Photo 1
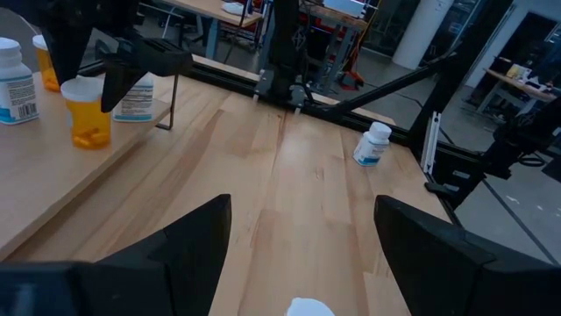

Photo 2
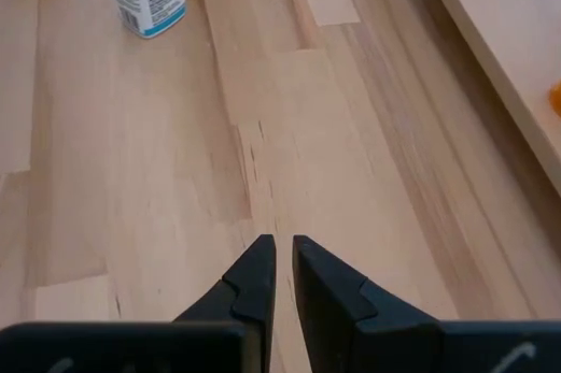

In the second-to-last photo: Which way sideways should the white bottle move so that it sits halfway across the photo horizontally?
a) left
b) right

b

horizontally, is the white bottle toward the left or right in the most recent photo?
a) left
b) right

a

